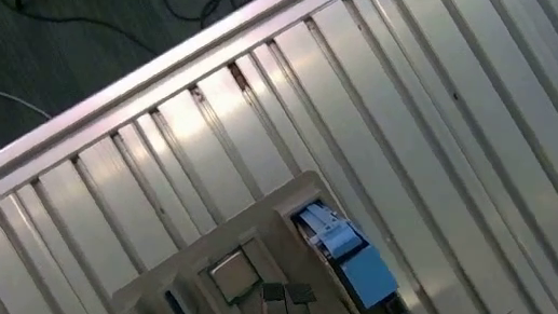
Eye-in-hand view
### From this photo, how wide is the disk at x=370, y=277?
2.1 cm

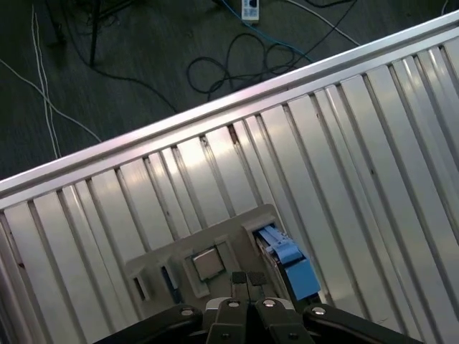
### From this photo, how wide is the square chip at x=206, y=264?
3.2 cm

